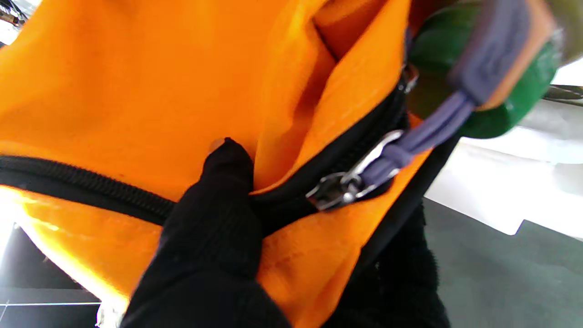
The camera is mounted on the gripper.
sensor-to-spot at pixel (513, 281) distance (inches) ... 17
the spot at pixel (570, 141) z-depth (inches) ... 17
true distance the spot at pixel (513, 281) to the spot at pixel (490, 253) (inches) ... 2
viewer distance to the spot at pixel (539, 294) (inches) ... 16
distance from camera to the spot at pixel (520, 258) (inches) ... 17
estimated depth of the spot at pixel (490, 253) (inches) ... 18
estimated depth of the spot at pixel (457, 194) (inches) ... 20
